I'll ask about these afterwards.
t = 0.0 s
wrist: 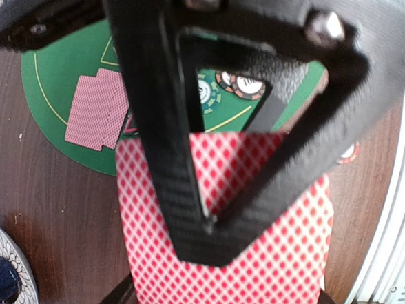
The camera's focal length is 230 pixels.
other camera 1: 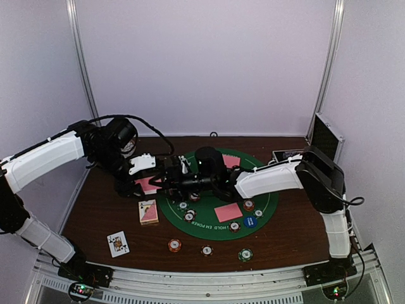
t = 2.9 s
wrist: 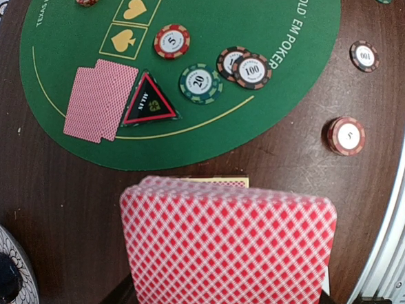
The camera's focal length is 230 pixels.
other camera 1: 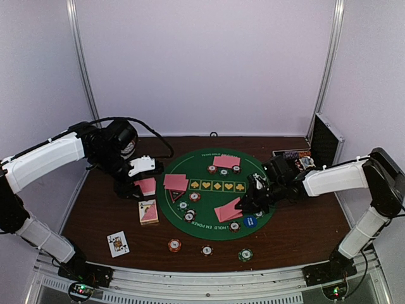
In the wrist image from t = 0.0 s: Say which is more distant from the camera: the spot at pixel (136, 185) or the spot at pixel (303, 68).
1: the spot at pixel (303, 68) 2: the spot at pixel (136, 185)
1
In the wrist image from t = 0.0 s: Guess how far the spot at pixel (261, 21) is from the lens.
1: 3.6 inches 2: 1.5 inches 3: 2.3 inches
2
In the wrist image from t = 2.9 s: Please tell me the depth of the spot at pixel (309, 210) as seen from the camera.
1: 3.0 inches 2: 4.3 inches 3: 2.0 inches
3
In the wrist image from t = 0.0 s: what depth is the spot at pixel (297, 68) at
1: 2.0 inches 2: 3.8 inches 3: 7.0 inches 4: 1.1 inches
2
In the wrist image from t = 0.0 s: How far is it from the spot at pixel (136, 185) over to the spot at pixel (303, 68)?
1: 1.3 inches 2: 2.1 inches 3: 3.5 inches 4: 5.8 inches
3
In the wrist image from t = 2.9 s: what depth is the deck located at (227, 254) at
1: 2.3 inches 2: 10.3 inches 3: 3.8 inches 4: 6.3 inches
1
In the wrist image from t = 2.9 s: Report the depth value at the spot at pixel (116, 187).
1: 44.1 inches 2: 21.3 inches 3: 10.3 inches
3
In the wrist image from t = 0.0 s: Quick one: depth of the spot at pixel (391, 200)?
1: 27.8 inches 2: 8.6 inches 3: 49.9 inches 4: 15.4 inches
2
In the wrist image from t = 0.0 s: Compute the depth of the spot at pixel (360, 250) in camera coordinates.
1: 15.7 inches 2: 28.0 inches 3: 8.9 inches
3
